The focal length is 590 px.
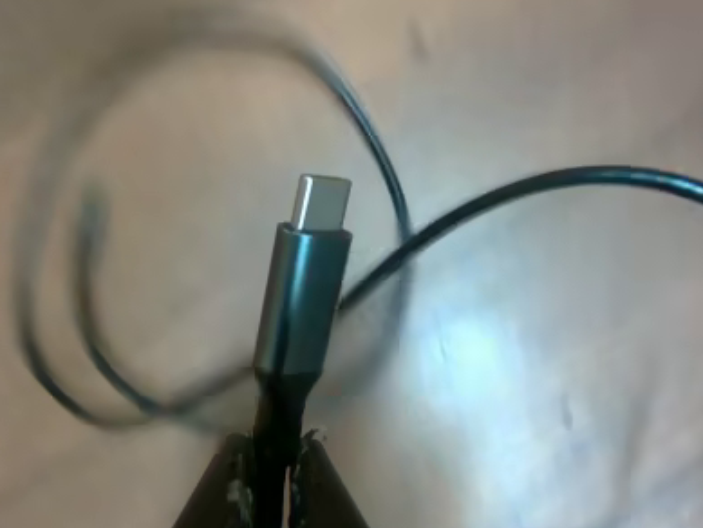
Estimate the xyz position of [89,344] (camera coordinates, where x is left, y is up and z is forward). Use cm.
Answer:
(11.9, -3.6, 25.4)

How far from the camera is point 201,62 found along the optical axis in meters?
0.275

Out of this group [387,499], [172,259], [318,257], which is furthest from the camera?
[172,259]

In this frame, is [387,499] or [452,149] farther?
[452,149]

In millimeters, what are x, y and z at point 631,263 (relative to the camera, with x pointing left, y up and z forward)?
(-112, 0, 251)

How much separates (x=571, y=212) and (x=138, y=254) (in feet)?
0.621

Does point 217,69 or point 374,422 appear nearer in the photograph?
point 374,422

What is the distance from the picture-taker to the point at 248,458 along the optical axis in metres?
0.082

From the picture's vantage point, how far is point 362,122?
0.266 meters

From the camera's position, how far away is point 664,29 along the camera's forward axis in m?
0.266

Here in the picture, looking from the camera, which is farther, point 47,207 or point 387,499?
point 47,207

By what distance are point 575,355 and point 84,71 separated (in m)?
0.260

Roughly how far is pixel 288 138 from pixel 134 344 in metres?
0.116

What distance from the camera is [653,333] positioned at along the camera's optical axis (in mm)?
246

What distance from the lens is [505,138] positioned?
10.29 inches

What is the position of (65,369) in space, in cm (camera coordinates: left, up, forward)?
(12.9, -4.8, 25.3)

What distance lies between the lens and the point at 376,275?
254mm

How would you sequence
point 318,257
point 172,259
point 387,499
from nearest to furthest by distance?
point 318,257 < point 387,499 < point 172,259

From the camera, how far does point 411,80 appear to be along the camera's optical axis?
0.879ft

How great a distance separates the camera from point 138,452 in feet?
0.806

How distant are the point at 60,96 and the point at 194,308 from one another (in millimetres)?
128

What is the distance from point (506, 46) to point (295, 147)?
4.09 inches

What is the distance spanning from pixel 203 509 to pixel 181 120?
23.4cm
